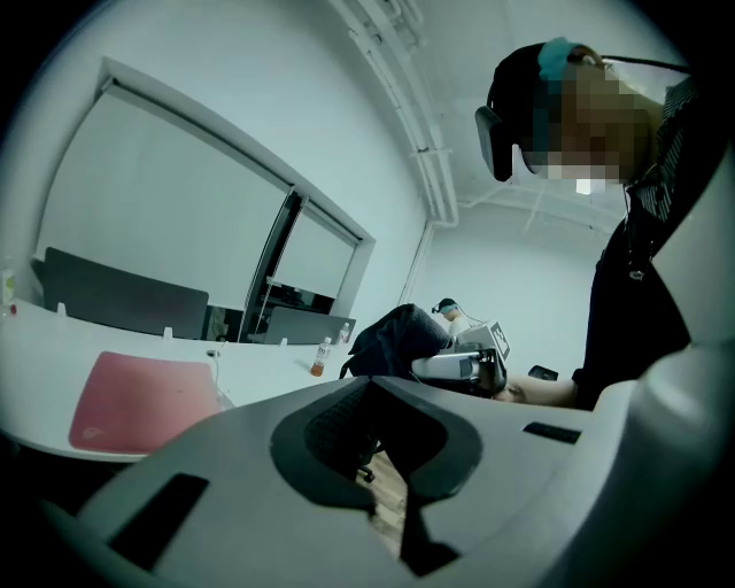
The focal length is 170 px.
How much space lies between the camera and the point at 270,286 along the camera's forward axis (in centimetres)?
129.6

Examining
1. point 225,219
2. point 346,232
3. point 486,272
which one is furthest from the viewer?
point 486,272

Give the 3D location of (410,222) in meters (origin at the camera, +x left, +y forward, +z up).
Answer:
(-0.636, 2.492, 1.089)

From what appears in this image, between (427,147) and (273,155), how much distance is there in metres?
1.88

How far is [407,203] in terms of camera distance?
2340mm

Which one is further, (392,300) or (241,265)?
(392,300)

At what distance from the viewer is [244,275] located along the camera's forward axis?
1090 mm

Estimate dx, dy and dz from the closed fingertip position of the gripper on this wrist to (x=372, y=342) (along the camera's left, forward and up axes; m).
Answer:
(0.003, 0.086, -0.004)

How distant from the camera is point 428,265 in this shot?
9.383 feet

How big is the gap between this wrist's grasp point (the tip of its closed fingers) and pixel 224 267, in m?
1.32

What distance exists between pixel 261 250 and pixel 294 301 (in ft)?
1.83

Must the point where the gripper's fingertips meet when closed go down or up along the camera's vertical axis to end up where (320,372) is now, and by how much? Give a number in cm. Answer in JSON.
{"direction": "down", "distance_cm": 39.7}

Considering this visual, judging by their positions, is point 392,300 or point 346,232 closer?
point 346,232

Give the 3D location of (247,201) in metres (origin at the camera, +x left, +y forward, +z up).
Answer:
(0.844, 0.981, 0.643)

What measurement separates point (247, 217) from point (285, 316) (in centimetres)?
74.9

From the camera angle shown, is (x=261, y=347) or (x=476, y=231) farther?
(x=476, y=231)

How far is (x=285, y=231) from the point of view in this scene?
1.31 meters

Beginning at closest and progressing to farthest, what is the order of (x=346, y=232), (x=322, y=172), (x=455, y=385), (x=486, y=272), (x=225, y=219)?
(x=455, y=385), (x=225, y=219), (x=322, y=172), (x=346, y=232), (x=486, y=272)

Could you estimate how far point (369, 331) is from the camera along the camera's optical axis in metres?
0.21

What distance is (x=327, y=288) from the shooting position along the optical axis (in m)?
1.82

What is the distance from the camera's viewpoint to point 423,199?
270.0cm

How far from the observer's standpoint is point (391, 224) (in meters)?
2.12

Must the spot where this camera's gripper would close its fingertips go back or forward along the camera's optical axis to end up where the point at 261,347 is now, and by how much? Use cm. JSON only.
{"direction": "forward", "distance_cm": 87.7}

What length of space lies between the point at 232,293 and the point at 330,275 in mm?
959

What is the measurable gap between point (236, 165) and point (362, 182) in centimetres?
117.1

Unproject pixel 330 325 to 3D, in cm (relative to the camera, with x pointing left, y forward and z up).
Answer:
(32.0, 140.5, -26.6)
